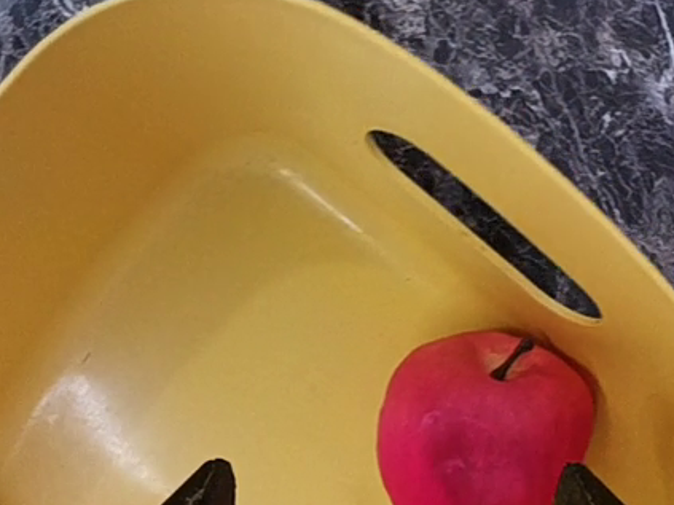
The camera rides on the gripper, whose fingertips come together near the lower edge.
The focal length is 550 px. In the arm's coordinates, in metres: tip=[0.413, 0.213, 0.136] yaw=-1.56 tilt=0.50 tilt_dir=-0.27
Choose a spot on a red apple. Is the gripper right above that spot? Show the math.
Red apple: pixel (488, 413)
Going straight down, the gripper lands at: (351, 359)
Error right in the picture ~ 0.037 m
Error up in the picture ~ -0.005 m
Picture right, in the arm's axes = (cos(yaw), sin(yaw)) = (cos(-1.56), sin(-1.56)) = (0.011, -1.000)
Picture up, in the arm's axes = (-sin(yaw), cos(yaw)) = (1.000, 0.011)
Move = error right * picture right + error up * picture up = 0.037 * (0.011, -1.000) + (-0.005) * (1.000, 0.011) = (-0.005, -0.037) m
Target = tip + move = (0.413, 0.213) + (-0.005, -0.037) = (0.408, 0.176) m
Distance to move = sqrt((-0.005)**2 + (-0.037)**2) = 0.037 m
Lined up (within 0.02 m)? 0.037 >= 0.02, so no
